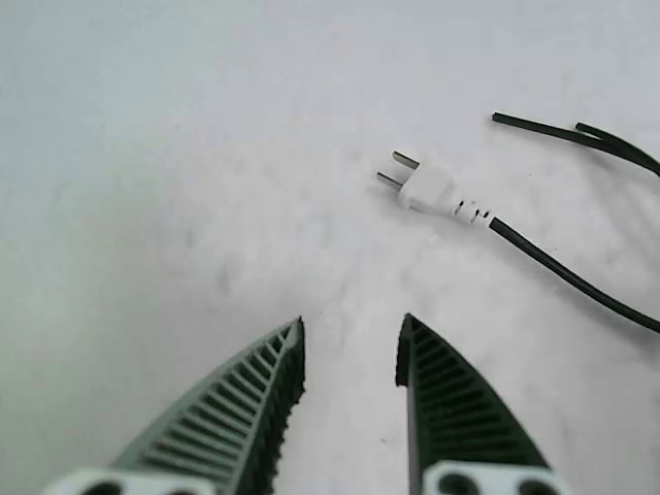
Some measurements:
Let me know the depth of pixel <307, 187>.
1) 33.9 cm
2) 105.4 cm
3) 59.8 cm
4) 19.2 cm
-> 4)
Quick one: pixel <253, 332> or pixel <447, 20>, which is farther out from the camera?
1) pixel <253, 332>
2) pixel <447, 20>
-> 2)
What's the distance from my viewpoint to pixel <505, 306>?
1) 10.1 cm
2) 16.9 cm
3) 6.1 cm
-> 2)
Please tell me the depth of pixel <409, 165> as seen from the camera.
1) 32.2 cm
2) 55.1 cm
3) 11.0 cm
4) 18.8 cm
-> 4)
